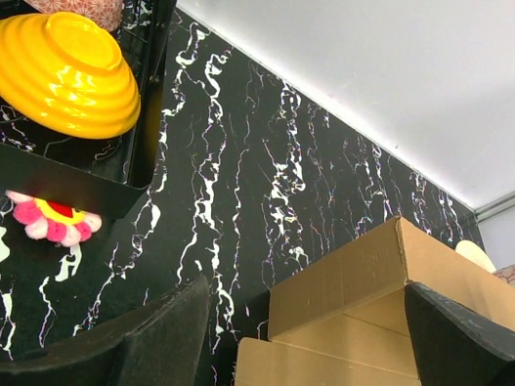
If you stood where the camera is, facing the same way, which way, right or left, would you turn your head to look straight at the plush flower at (65, 225)?
Left
If I flick the plush flower at (65, 225) sideways toward whichever left-or-right border of the image is farthest, does it go left or right?
Right
